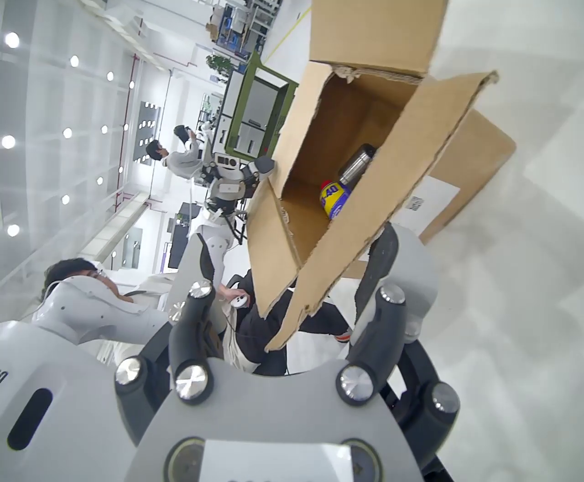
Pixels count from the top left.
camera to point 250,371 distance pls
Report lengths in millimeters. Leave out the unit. 924
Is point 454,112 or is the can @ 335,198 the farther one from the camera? can @ 335,198
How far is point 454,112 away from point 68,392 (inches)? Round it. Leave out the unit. 20
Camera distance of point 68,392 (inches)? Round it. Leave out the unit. 10
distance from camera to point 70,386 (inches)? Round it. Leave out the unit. 11
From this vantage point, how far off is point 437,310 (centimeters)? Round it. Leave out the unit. 27
